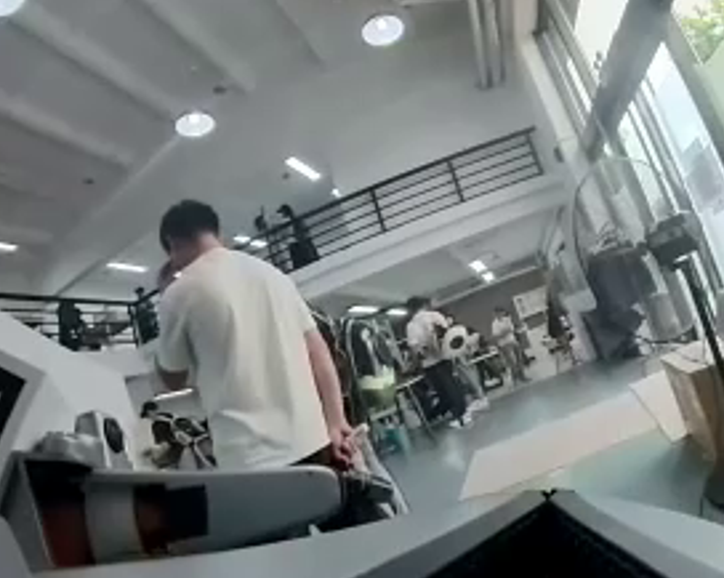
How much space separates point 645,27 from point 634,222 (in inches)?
78.23

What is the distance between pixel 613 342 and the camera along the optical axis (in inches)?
154.54

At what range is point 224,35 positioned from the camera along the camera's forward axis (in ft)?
15.31

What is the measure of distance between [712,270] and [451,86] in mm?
4083

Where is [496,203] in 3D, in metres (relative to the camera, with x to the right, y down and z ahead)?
(1.610, -1.092, 4.845)

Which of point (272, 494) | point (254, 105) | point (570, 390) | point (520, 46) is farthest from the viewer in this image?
point (254, 105)

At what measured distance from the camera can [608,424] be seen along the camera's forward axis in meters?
2.24

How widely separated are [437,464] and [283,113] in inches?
185.89

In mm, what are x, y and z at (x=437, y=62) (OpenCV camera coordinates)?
(773, -2929, 4903)

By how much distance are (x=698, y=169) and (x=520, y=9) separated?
9.393ft

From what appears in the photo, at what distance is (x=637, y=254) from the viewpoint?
311.6 cm

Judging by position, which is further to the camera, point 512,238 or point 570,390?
point 512,238

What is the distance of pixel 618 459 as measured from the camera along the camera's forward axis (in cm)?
172.1

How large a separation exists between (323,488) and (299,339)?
1213 millimetres

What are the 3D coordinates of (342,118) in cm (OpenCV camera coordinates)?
(-36.2, -221.1, 541.1)

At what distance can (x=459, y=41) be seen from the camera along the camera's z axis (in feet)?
15.53

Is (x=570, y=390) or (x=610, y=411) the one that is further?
(x=570, y=390)

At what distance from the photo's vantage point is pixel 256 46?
494.9 cm

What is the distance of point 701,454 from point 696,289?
2.955ft

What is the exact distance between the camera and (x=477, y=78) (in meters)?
4.83

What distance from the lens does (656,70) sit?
2.01m

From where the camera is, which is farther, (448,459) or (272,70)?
(272,70)

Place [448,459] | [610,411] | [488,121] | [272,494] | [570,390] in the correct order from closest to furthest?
[272,494] < [610,411] < [448,459] < [570,390] < [488,121]
